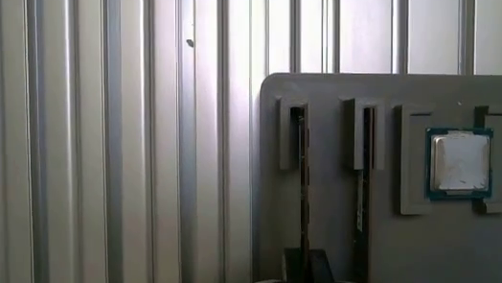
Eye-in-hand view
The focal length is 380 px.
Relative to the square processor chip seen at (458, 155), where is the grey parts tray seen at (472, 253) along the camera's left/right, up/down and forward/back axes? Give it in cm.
right by 1.6, down by 5.5, forward by 1.5

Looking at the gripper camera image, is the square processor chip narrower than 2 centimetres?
no

